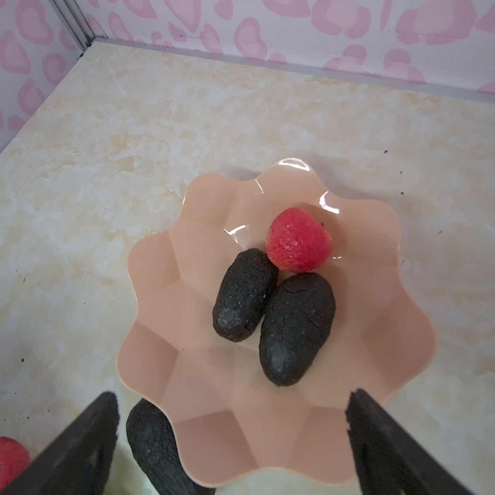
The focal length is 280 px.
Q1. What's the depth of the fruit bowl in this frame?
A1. 0.225 metres

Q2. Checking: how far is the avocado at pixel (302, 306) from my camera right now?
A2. 0.221 metres

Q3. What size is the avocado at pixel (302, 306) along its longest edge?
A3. 0.087 metres

